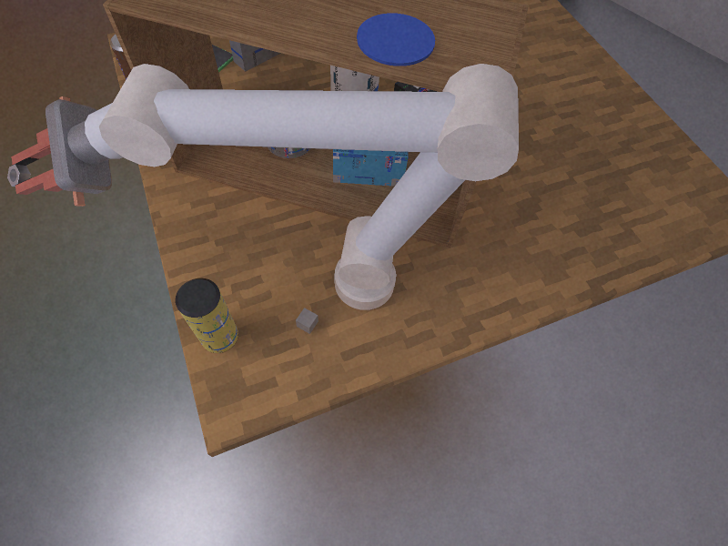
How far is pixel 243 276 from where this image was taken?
2.441 feet

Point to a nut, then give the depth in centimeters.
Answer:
(17, 174), 61.7 centimeters

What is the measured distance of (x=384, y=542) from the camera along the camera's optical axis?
1303 millimetres

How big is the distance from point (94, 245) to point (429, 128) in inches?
64.31

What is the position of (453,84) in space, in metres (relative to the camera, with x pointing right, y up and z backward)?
(0.082, 0.173, -0.439)

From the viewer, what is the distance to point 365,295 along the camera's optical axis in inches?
27.56

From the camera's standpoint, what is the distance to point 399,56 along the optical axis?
1.805 feet

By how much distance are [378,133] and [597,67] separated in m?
0.83

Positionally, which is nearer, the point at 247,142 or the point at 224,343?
the point at 247,142

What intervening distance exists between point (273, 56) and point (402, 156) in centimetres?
42.4

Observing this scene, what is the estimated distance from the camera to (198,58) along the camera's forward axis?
31.32 inches

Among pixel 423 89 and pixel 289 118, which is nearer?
pixel 289 118

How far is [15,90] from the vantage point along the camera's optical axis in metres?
2.05

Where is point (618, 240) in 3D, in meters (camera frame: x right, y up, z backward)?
(0.433, 0.055, -0.815)

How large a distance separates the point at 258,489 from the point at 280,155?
0.97m

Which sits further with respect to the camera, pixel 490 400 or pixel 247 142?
pixel 490 400

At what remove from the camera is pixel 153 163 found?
0.52 meters

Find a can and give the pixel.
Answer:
[207,315]

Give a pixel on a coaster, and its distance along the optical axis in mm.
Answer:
[396,39], 565 mm

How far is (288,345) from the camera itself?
69.3 centimetres

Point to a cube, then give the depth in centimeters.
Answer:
[307, 320], 68.8 centimeters
